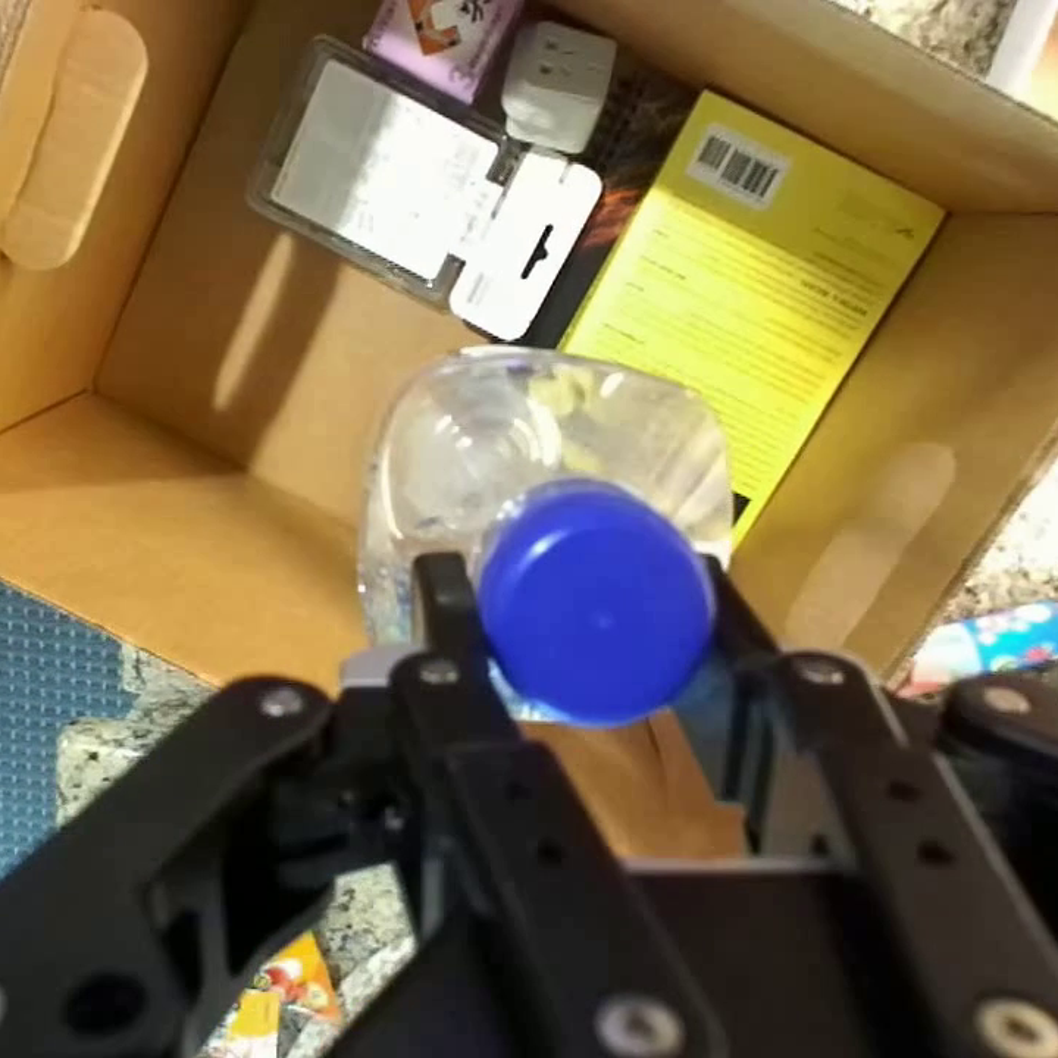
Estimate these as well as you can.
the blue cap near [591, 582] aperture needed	3 cm
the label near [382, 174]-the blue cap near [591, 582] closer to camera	The blue cap
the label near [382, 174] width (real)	10 cm
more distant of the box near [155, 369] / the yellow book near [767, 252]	The box
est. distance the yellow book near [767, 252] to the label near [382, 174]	21 cm
